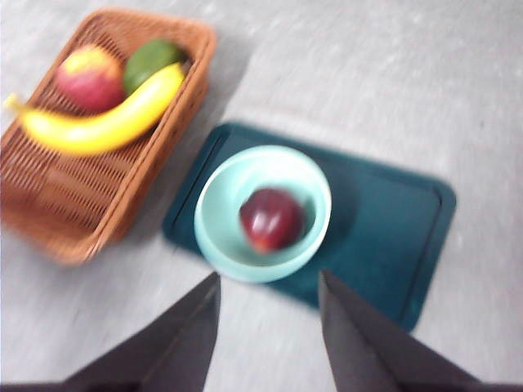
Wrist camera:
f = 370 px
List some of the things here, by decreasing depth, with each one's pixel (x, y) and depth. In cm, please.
1. brown wicker basket: [70, 207]; 42.5 cm
2. green avocado: [152, 56]; 40.4 cm
3. yellow banana: [113, 129]; 40.1 cm
4. dark teal tray: [388, 228]; 34.6 cm
5. light turquoise bowl: [220, 237]; 33.9 cm
6. dark red apple: [271, 220]; 31.8 cm

